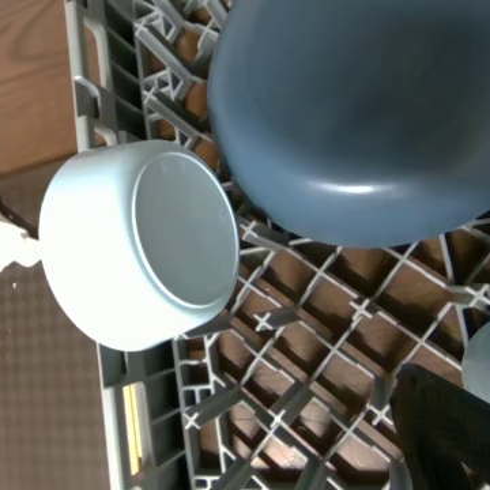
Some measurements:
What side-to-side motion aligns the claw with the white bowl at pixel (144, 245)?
1.6 cm to the left
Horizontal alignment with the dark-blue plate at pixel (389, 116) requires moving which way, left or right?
Right
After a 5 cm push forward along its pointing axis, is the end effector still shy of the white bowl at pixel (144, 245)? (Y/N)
Y
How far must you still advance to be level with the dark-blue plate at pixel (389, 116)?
~15.3 cm
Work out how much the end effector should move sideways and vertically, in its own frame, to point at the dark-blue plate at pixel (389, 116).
10.2 cm to the right, 3.8 cm up
